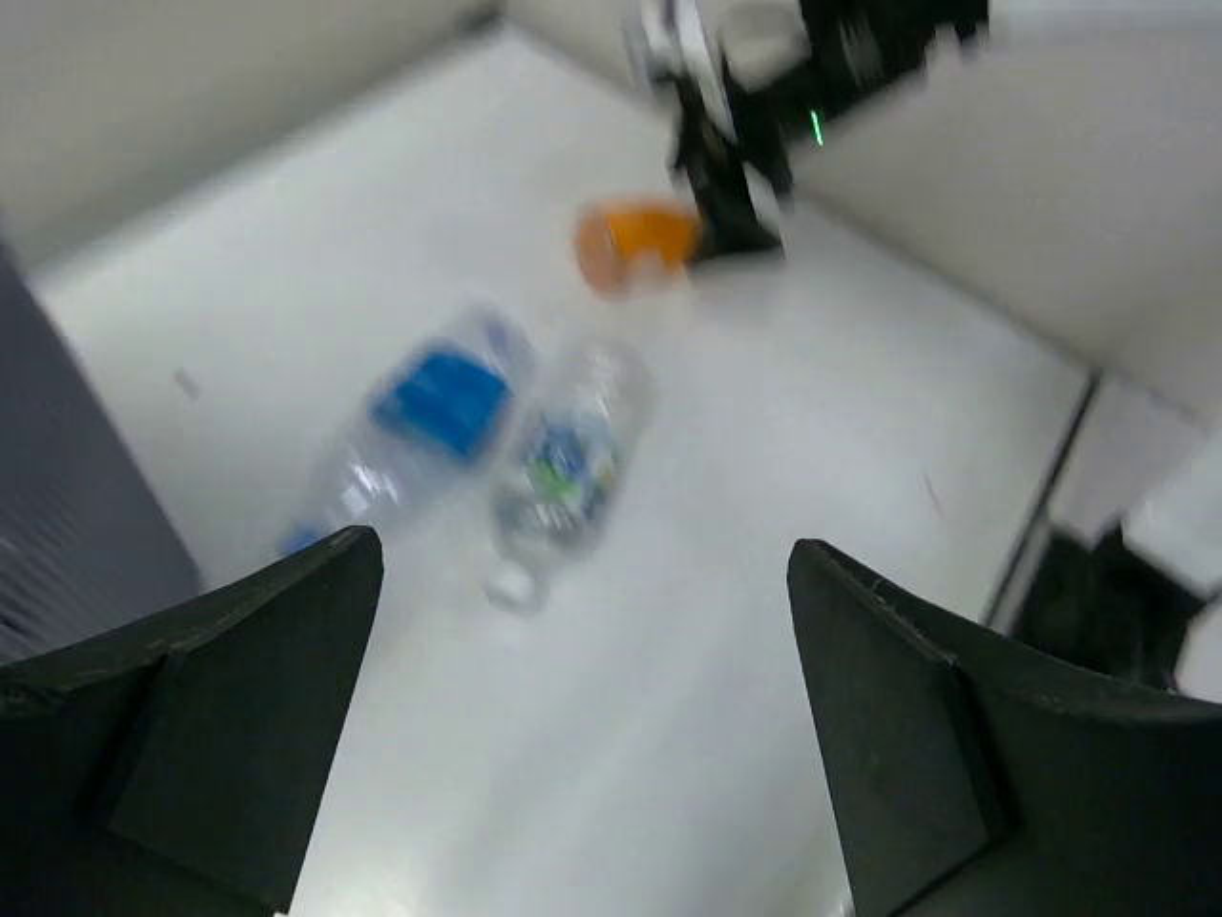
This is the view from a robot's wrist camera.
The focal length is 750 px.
Operator: Jaw opening for the bottle seen at (558,482) in cm? Return JSON.
Robot: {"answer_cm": 7.0}
